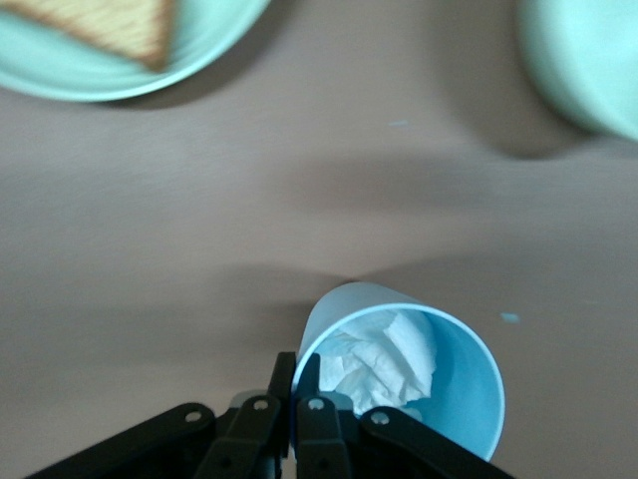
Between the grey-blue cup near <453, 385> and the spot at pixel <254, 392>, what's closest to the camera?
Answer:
The spot at pixel <254, 392>.
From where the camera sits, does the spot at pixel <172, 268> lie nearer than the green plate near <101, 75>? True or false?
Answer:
False.
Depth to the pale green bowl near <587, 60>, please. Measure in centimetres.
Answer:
19.2 centimetres.
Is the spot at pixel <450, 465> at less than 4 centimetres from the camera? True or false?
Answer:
False.
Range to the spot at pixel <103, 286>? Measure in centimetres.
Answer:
21.8 centimetres.
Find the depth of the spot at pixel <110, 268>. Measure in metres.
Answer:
0.216 metres.
